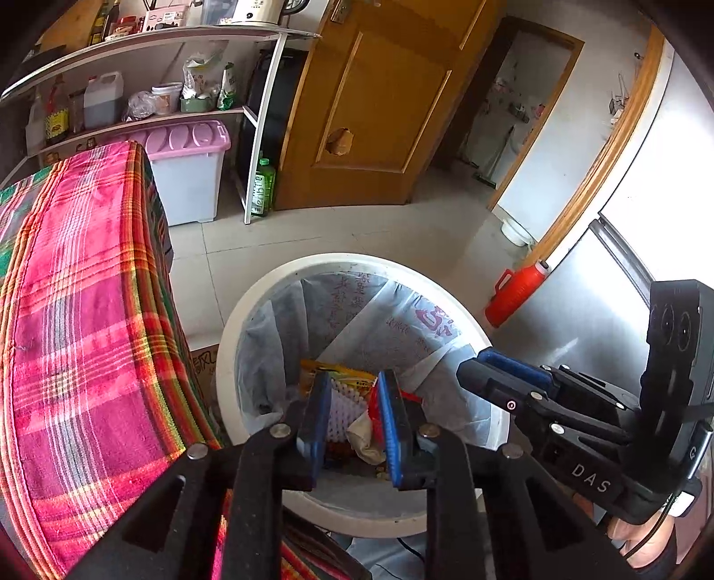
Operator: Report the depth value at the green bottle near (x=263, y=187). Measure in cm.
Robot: 88.5 cm
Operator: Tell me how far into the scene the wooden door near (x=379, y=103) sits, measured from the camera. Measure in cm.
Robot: 84.0 cm
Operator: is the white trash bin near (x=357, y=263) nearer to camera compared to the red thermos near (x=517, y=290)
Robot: yes
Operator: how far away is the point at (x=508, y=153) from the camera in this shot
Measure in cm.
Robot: 255.3 cm
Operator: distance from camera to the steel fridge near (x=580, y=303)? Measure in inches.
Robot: 15.5 in
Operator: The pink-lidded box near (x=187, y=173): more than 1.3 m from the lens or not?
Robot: no
